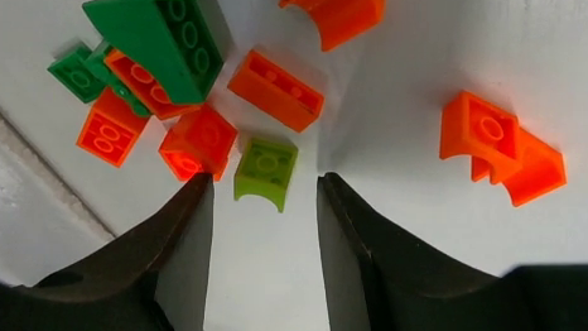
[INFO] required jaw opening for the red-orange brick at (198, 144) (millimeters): 23
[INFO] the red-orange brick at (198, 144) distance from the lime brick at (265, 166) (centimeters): 2.2
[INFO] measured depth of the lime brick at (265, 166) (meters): 0.148
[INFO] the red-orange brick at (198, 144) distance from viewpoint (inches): 5.5
